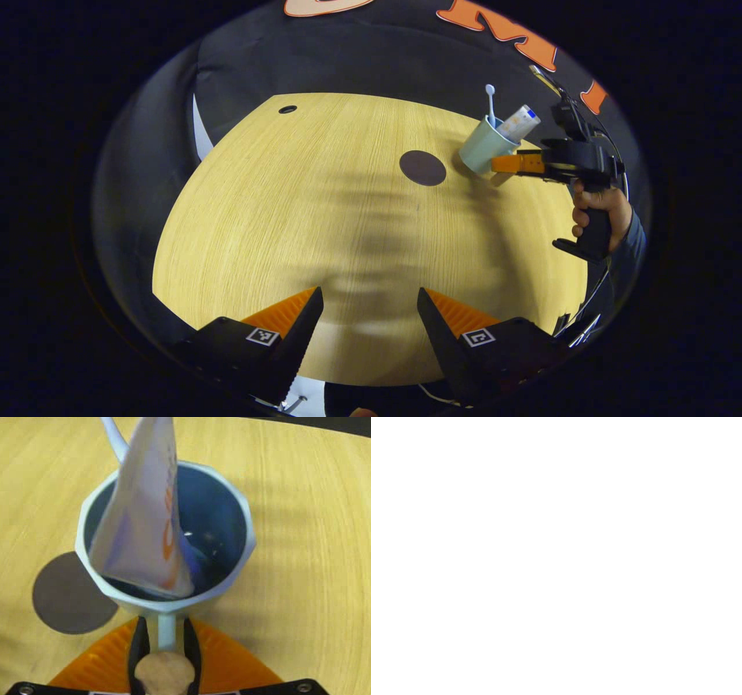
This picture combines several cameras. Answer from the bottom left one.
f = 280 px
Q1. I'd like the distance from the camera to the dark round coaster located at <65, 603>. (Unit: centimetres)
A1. 21.1 cm.

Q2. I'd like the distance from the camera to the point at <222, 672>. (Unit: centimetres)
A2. 9.4 cm.

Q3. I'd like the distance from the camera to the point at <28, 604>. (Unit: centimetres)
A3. 20.9 cm.

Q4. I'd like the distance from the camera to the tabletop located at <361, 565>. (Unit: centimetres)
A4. 20.7 cm.

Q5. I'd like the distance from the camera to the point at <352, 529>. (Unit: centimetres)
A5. 22.3 cm.

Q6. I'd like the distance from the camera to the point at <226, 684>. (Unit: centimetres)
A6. 8.6 cm.

